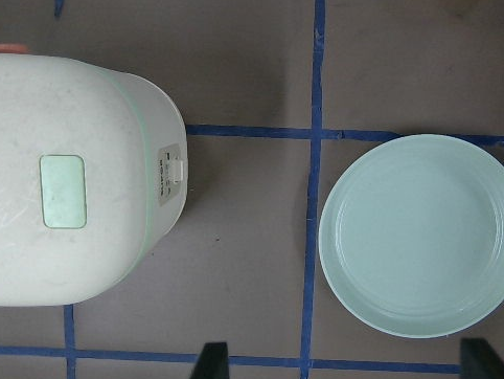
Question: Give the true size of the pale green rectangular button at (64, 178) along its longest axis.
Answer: 4.4 centimetres

